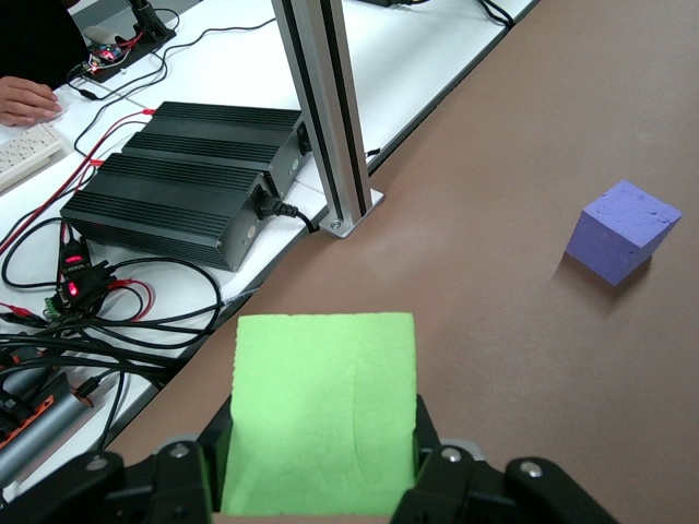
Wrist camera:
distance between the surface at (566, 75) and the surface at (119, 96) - 0.78 m
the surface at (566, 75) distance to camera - 0.61 m
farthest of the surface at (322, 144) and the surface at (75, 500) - the surface at (322, 144)
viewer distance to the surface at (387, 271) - 0.46 m
